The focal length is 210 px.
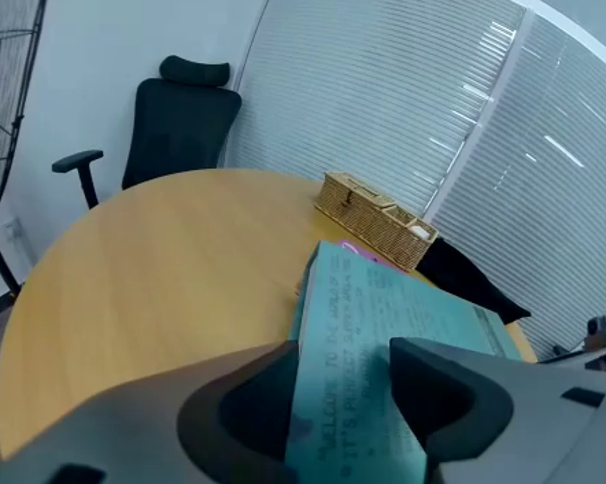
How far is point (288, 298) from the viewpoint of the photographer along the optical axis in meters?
0.281

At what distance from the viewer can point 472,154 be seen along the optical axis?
1.739 ft

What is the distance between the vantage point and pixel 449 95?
1.648ft

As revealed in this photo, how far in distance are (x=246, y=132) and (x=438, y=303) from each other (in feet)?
3.594

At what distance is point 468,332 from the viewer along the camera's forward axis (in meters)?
0.116

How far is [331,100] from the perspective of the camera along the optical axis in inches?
28.20

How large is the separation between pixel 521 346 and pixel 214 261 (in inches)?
26.37

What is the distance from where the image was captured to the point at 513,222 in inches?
20.16

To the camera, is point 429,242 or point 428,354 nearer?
point 428,354

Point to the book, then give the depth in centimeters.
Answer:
(369, 372), 8.9 centimeters

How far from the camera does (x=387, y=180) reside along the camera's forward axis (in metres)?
0.723

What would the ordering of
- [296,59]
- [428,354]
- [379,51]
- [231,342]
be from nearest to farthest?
1. [428,354]
2. [231,342]
3. [379,51]
4. [296,59]

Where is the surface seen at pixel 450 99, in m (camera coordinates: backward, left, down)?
(-0.505, -0.478, -0.495)

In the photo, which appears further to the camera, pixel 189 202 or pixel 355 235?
pixel 355 235

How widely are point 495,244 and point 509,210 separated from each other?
141 mm

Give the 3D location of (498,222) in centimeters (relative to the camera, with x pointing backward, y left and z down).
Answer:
(-54.5, -69.7, -7.2)

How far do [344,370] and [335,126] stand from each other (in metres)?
0.845

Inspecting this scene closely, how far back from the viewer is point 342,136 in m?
0.748
